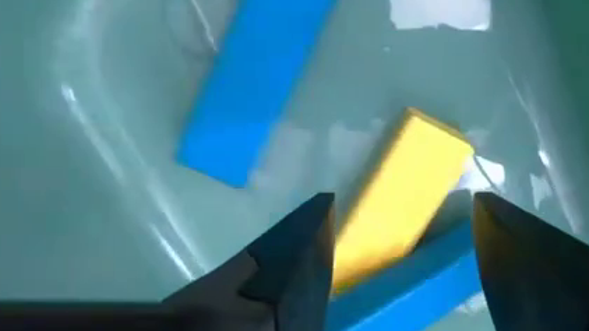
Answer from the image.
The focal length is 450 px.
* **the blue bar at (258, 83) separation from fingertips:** 6.1cm.
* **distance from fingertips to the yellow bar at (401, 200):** 4.7cm.
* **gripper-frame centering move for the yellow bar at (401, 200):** 0.3cm to the right, 2.1cm down.
